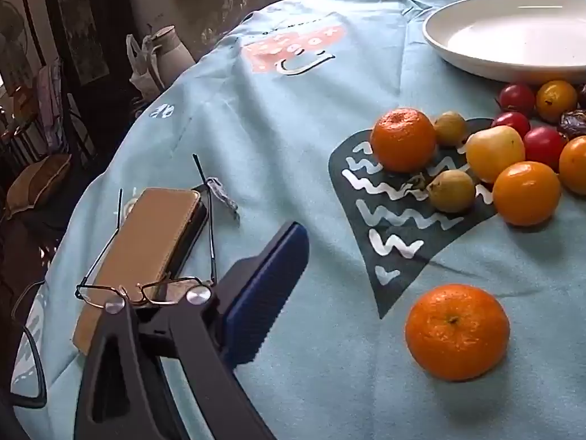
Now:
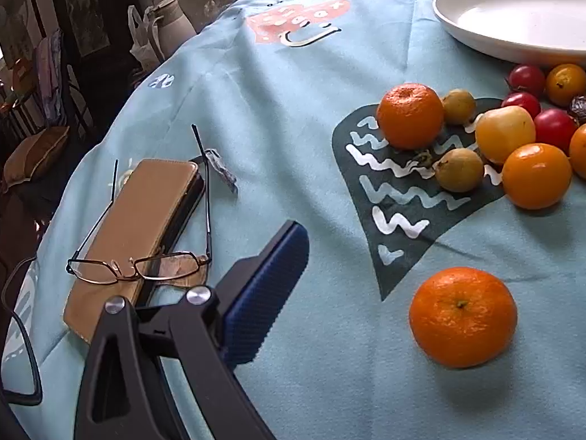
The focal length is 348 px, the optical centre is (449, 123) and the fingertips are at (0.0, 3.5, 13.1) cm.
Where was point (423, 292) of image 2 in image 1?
[417, 309]
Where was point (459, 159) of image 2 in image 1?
[451, 180]
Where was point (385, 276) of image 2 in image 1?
[382, 295]
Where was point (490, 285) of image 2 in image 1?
[482, 301]
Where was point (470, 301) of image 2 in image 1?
[461, 316]
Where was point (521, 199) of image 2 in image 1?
[512, 217]
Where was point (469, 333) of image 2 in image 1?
[462, 347]
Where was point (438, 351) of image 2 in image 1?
[434, 365]
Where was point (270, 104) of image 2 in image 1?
[269, 133]
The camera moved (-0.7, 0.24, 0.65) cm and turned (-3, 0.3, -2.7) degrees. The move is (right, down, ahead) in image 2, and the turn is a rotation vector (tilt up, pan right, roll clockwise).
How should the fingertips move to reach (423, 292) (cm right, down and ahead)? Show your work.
Match in image 1: (417, 309)
Lens distortion: too large to triangulate
Estimated depth ≈ 12.9 cm
Right of the camera ≈ -1.0 cm
Down from the camera ≈ 6.9 cm
From the fingertips = (right, down, depth) − fingertips = (-1.0, 6.9, 12.9) − (0.0, 3.5, 13.1) = (-1.0, 3.4, -0.2) cm
Would the fingertips close on that exact spot? no
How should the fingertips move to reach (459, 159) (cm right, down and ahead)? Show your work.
Match in image 1: (451, 180)
Lens distortion: small
Corrected for the turn = (451, 180) rotated by (3, -0.3, 2.7) degrees = (447, 161)
Shift in x = 447 − 459 = -12 px
Pixels from centre = 447 − 449 = -2 px
Depth = (focal length × move right − pixels from centre × move ahead) / shift = (348 × (-0.7) − (-2) × 0.65) / (-12) = (-243.6 − (-1.3)) / (-12) = -242.3 / (-12) = 20.2 cm
Right of the camera = (x − centre x) × depth / focal length = (459 − 449) × 20.2 / 348 = 0.6 cm
Down from the camera = (y − centre y) × depth / focal length = (159 − 123) × 20.2 / 348 = 2.1 cm
From the fingertips = (right, down, depth) − fingertips = (0.6, 2.1, 20.2) − (0.0, 3.5, 13.1) = (0.6, -1.4, 7.1) cm
Would the fingertips close on that exact spot? no
